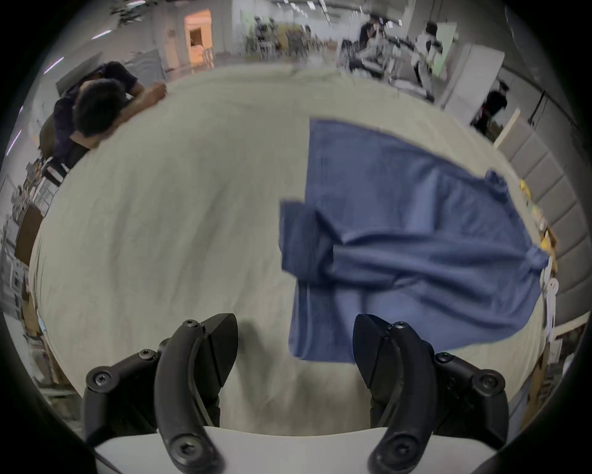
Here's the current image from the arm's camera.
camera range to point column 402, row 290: 12 cm.
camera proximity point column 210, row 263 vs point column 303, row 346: Point column 303, row 346.
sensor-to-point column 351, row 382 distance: 9 cm.
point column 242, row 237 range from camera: 13 cm.
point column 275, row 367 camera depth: 9 cm.
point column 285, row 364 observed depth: 9 cm.
